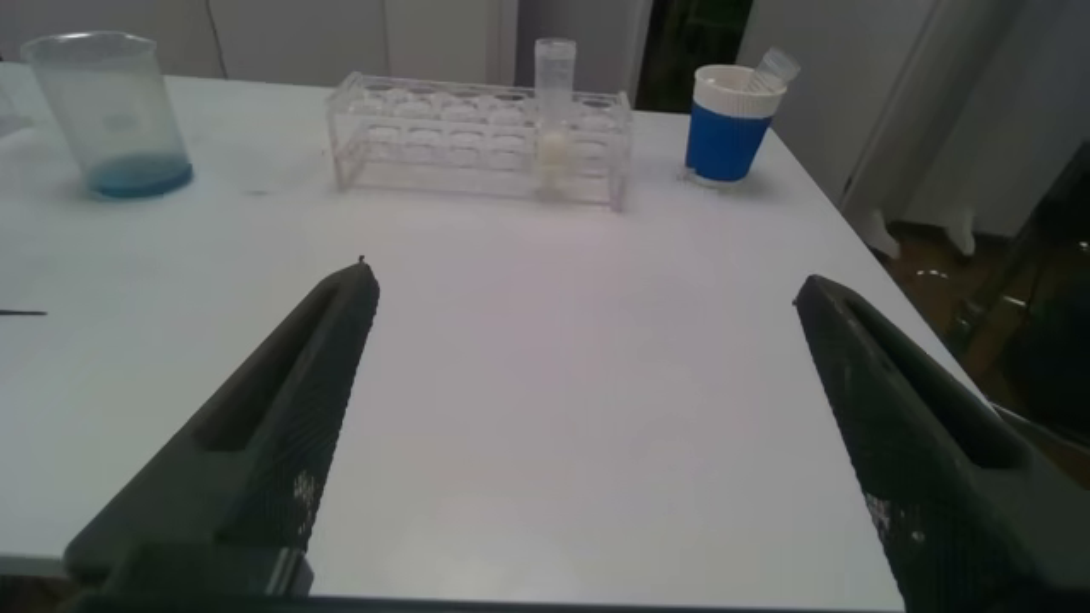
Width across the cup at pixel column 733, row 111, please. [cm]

6.5 centimeters

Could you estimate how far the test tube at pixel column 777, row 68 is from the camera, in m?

0.466 meters

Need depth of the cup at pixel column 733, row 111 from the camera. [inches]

17.9 inches

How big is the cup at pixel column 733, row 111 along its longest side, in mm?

106 millimeters

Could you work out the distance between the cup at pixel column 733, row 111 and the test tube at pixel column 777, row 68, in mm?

59 millimeters

